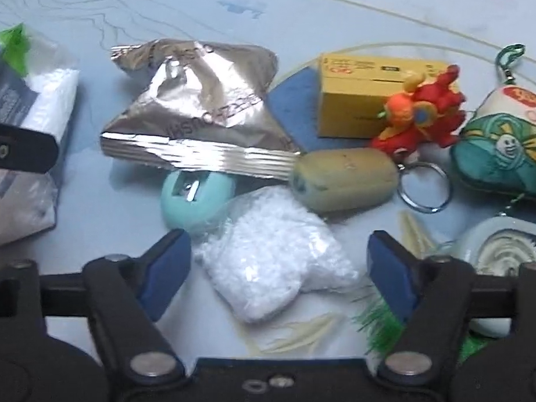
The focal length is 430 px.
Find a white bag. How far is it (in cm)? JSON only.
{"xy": [275, 254], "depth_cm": 16.3}
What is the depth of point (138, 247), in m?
0.181
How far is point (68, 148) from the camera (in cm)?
21.4
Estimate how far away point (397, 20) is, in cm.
30.1
